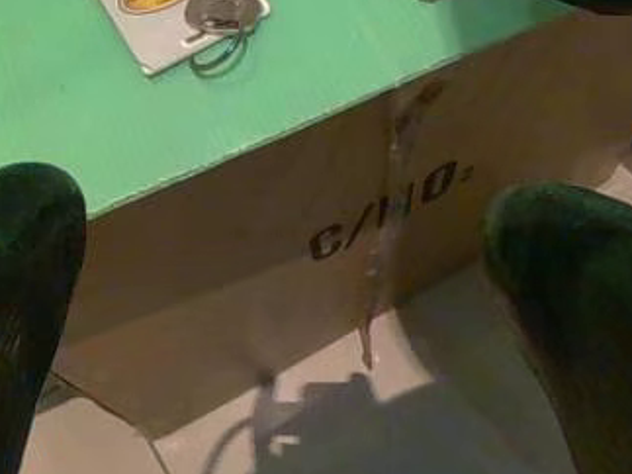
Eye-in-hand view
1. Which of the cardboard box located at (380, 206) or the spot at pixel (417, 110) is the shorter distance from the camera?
the spot at pixel (417, 110)
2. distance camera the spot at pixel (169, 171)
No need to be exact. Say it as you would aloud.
twenty-three centimetres
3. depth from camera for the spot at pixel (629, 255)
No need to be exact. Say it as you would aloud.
eight centimetres
